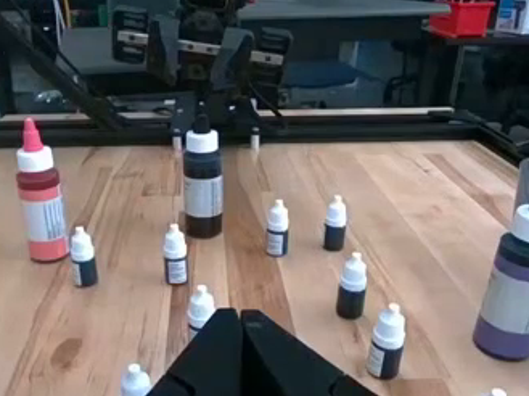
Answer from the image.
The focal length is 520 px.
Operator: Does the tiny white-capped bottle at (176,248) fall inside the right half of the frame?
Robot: no
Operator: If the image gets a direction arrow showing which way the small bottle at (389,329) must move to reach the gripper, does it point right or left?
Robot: left
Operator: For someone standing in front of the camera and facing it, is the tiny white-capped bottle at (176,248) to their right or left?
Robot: right
